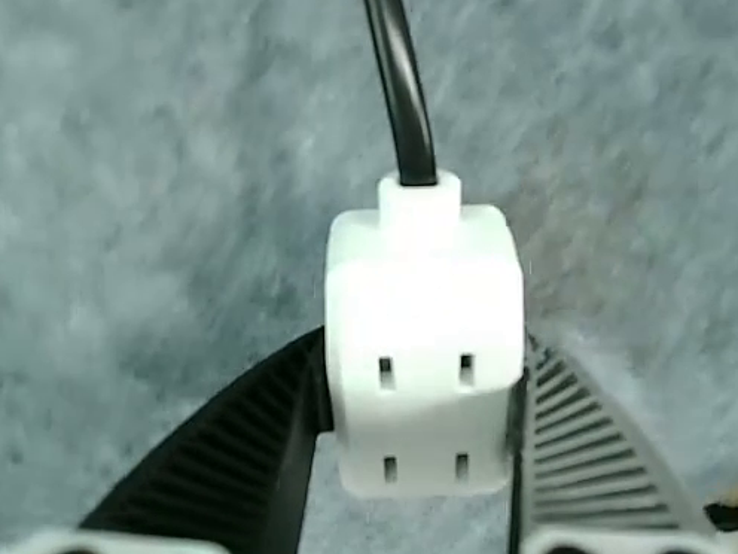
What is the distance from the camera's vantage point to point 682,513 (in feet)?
0.268

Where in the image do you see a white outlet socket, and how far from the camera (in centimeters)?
(424, 341), 10.7 centimeters

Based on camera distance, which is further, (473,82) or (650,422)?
(650,422)

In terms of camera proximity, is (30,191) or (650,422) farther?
(650,422)

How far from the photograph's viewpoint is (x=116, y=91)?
0.118 metres

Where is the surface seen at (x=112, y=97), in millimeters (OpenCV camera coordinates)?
(-45, -31, 118)

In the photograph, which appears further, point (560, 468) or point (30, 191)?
point (30, 191)

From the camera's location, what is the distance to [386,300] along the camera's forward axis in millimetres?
104

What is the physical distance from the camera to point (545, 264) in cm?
14.7

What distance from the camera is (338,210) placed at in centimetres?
13.5

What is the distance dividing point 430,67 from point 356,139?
0.019 metres

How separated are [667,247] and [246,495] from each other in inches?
4.19

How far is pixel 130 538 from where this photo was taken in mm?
79

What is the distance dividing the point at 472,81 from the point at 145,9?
2.30 inches

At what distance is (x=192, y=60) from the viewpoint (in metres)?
0.116

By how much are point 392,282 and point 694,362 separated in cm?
10.0

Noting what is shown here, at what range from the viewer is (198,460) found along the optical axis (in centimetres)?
9.5

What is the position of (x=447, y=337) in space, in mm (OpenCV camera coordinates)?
(12, 10, 106)
